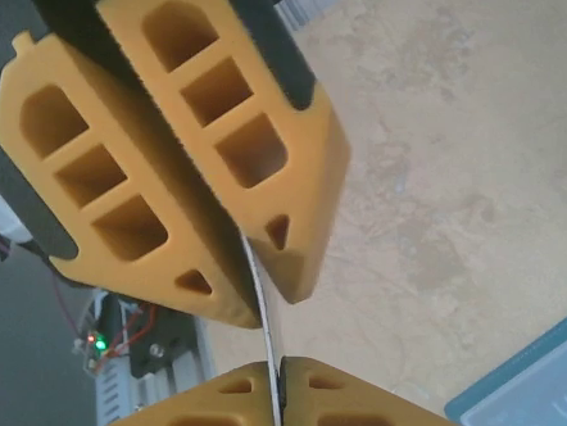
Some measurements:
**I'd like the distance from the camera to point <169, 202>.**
It's 8.8 cm away.

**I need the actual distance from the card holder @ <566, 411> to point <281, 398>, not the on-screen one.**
It comes to 26.3 cm.

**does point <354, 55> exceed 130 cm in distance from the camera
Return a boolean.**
False

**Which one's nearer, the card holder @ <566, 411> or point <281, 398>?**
Point <281, 398> sits closer.

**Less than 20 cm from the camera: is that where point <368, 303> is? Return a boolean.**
False

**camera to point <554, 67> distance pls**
Close to 41.3 cm.

